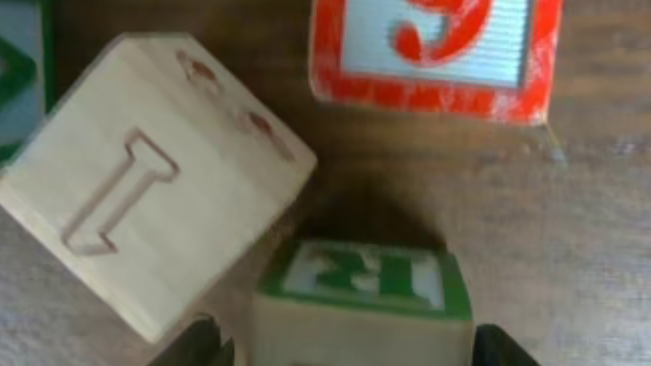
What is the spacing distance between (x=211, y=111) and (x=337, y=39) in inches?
0.74

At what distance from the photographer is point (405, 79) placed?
0.257 ft

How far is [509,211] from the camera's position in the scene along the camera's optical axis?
0.114 m

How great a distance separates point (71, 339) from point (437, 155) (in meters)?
0.077

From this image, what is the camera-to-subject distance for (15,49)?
0.102 m

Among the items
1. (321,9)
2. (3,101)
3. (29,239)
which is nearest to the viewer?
(321,9)

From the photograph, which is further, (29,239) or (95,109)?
(29,239)

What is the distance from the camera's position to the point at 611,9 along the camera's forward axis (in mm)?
105

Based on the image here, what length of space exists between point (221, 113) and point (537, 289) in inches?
2.61

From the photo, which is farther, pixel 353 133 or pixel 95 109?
pixel 353 133

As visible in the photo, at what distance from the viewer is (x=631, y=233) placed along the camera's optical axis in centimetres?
11.3

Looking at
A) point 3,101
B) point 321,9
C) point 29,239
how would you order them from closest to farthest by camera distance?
point 321,9, point 3,101, point 29,239

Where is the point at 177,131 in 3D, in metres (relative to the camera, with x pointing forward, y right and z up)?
(0.083, -0.019, 0.007)

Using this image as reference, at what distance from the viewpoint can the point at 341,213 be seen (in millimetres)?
117

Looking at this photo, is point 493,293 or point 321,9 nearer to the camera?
point 321,9

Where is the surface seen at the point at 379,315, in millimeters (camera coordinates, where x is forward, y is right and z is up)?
(85, 7, -17)

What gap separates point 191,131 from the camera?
83mm

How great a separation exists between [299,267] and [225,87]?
0.028m

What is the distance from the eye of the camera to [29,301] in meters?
0.127

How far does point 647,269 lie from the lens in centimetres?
11.4

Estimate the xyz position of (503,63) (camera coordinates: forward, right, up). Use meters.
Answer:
(0.077, 0.022, 0.015)

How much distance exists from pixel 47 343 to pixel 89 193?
5.6 cm

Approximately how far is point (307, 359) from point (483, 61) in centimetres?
4.4
